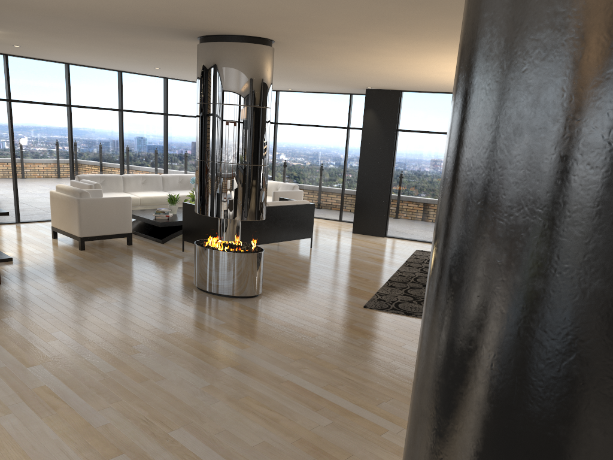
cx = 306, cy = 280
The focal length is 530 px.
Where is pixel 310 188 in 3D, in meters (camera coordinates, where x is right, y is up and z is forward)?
(0.10, 2.09, 12.05)

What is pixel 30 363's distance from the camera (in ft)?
13.3

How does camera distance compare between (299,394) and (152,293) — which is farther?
(152,293)

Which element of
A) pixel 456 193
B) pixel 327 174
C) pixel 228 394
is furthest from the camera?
pixel 327 174

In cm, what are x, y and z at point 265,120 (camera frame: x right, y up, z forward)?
(-43, 167, 553)

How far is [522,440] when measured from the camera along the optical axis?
98cm

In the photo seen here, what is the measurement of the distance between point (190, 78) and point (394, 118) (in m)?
4.12

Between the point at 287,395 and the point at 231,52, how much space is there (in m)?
3.48

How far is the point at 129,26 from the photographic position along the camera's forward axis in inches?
205

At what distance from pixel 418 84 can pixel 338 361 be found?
18.7 feet

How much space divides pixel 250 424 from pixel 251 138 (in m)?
3.19

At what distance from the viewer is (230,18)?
449cm

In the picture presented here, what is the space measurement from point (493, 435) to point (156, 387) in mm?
3213

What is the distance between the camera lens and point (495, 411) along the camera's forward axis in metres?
0.99

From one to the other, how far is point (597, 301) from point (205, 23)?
4.77 meters

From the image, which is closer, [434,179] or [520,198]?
[520,198]

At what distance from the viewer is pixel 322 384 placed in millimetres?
4066

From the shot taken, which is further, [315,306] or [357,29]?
[315,306]

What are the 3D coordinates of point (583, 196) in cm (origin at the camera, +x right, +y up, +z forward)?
(44, 14, 85)

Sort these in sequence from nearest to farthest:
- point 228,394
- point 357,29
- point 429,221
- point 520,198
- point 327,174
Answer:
point 520,198
point 228,394
point 357,29
point 429,221
point 327,174

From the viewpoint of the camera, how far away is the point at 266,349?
15.2ft

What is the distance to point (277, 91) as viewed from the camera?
11.8 m

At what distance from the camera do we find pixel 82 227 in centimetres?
753
